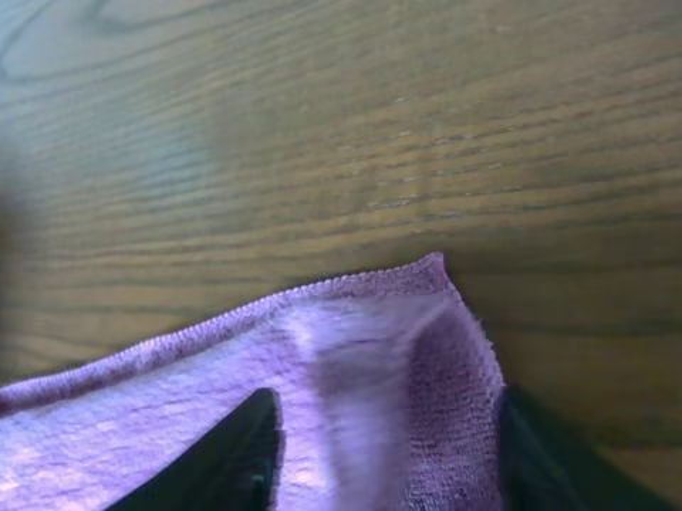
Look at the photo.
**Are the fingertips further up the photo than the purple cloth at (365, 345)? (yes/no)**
No.

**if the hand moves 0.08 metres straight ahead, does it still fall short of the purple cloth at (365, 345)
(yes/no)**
No.

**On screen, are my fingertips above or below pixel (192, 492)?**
Above.

